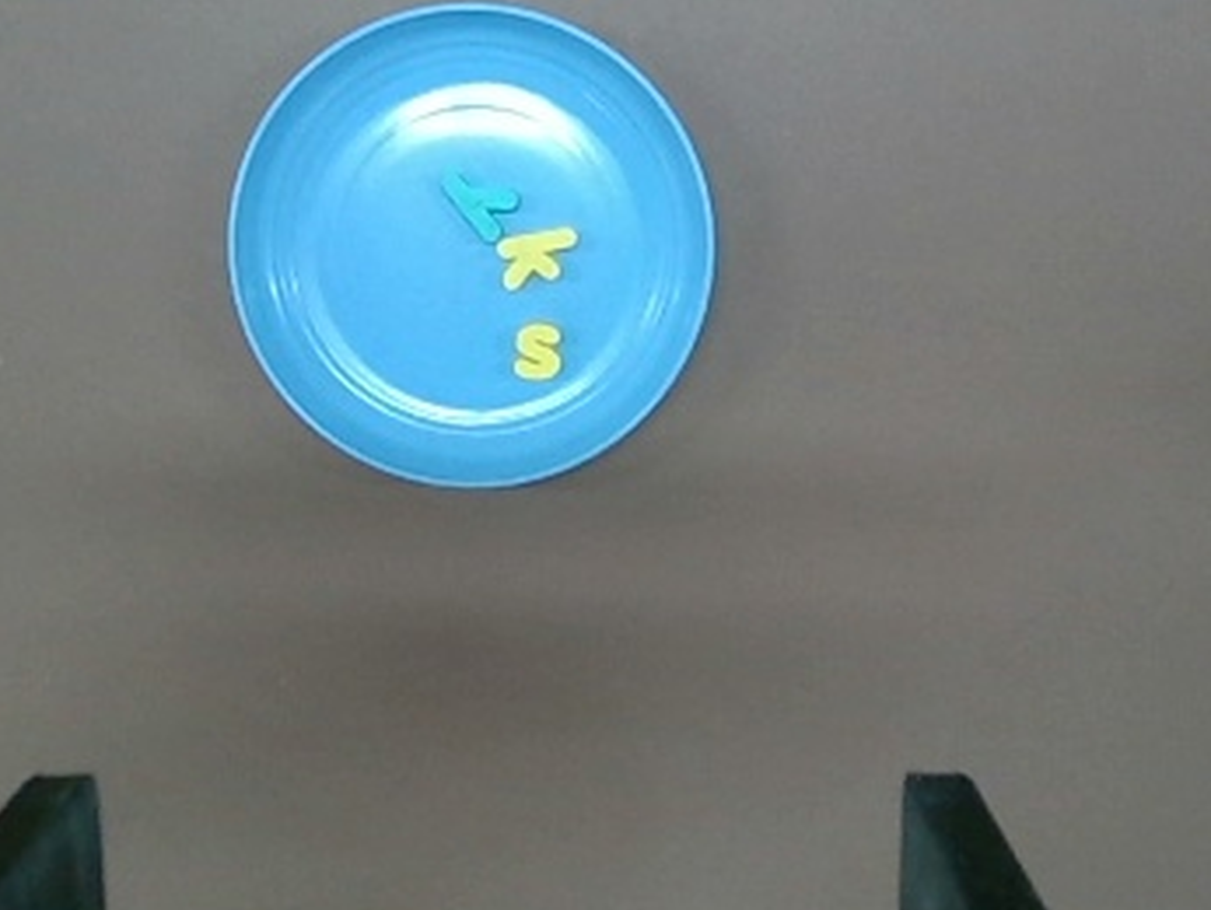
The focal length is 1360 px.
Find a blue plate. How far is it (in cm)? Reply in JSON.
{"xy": [467, 204], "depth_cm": 56.6}
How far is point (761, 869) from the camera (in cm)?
60.8
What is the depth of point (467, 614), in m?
0.593
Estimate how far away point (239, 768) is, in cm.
59.6
